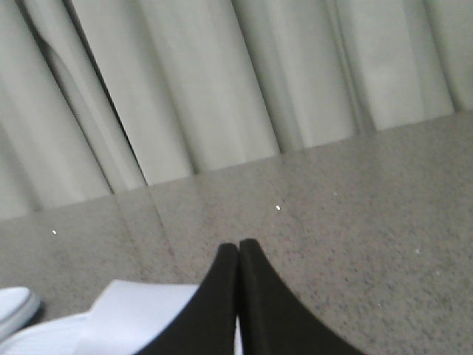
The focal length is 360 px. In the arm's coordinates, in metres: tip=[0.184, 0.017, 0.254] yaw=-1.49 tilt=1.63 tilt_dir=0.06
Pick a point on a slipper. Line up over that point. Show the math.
Slipper: pixel (126, 317)
Spot straight below the gripper: below the picture
Error right in the picture ≈ -0.105 m
Error up in the picture ≈ 0.111 m
Picture right, in the arm's axes = (cos(yaw), sin(yaw)) = (cos(-1.49), sin(-1.49)) = (0.081, -0.997)
Picture up, in the arm's axes = (-sin(yaw), cos(yaw)) = (0.997, 0.081)
Move = error right × picture right + error up × picture up = -0.105 × (0.081, -0.997) + 0.111 × (0.997, 0.081) = (0.102, 0.114) m
New position = tip + move = (0.184, 0.017) + (0.102, 0.114) = (0.286, 0.131) m
Length of the move = √(0.102² + 0.114²) = 0.153 m
Lined up before the move (within 0.02 m)? 0.153 ≥ 0.02, so no
